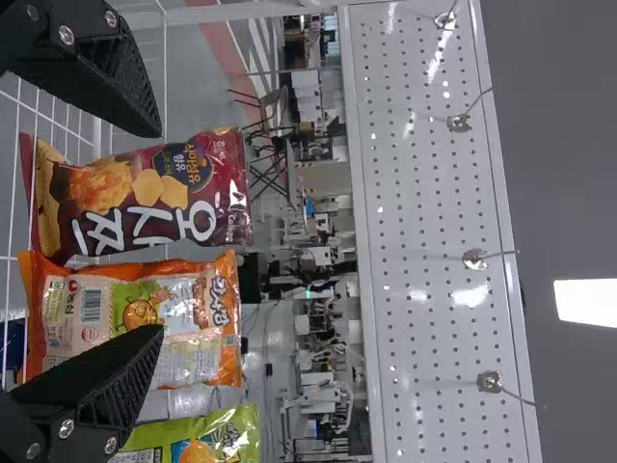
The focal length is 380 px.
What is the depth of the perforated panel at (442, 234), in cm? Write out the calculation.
Physical span: about 19.1 cm
Edges: (358, 245), (511, 226)
Span in the image = sqrt((511 - 358)^2 + (245 - 226)^2) = 154 px
Depth = focal length * physical span / span in the image = 380 * 19.1 / 154 = 47.1 cm
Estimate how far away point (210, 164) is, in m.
0.460
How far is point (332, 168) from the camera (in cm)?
675.7
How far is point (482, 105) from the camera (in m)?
0.489
